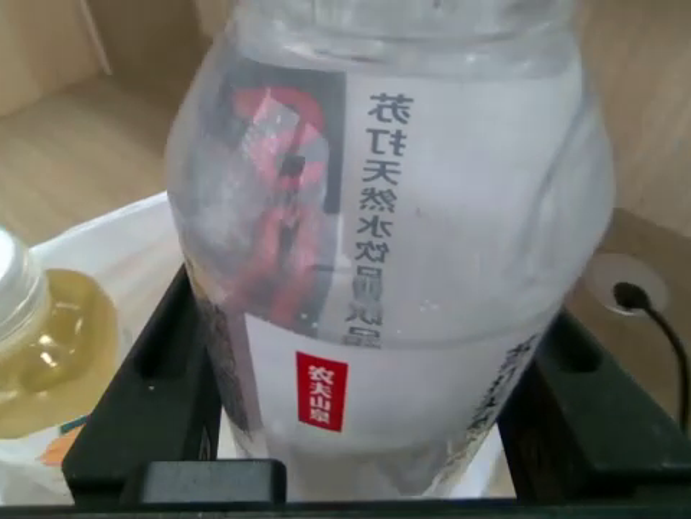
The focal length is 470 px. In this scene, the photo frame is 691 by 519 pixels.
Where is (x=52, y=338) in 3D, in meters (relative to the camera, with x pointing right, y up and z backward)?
(-0.101, -0.027, -0.152)

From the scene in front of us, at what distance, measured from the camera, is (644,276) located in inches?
14.21

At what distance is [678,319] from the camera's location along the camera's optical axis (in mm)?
336

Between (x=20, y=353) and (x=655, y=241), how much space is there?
41.7 centimetres

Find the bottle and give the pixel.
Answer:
(385, 216)

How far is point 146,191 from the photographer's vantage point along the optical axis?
1.346 ft

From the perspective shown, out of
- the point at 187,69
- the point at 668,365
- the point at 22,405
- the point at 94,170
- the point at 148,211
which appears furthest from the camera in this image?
the point at 187,69

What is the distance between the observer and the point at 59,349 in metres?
0.15

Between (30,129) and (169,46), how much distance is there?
208 mm

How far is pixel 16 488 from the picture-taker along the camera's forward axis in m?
0.17

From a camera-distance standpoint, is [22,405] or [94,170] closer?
[22,405]

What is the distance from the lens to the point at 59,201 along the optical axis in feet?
1.30

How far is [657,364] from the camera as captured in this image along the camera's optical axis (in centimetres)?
31.5

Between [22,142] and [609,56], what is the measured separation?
52.3 centimetres

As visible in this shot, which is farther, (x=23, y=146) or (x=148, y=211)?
(x=23, y=146)

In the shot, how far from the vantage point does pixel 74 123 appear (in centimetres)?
46.9

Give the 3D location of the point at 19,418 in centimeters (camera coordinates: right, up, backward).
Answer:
(-11.6, -5.7, -15.5)

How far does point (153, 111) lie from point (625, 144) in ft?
1.44
